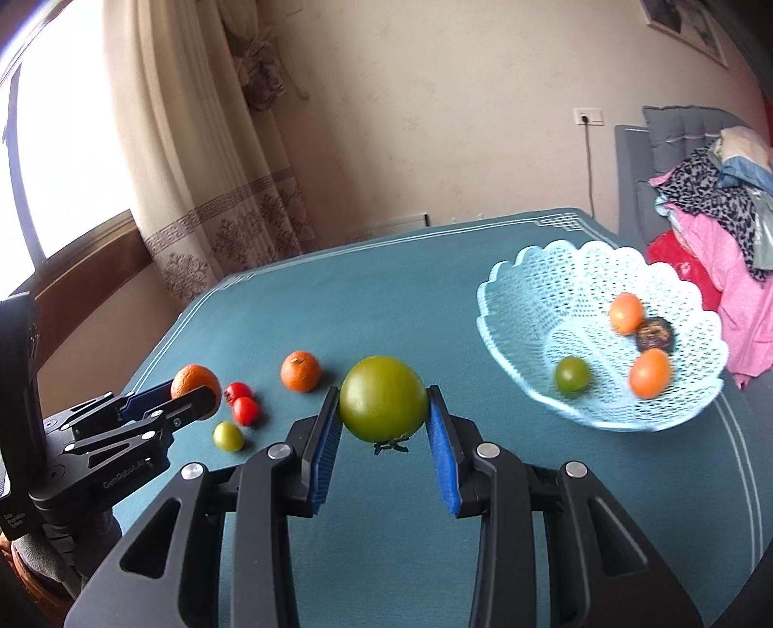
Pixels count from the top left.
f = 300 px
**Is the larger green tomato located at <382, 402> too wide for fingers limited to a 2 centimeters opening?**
Yes

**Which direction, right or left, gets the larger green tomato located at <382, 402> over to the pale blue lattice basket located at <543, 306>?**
right

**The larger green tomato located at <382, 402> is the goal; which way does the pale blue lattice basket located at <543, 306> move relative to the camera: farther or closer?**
closer

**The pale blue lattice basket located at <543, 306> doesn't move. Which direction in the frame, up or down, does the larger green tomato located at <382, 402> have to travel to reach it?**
up

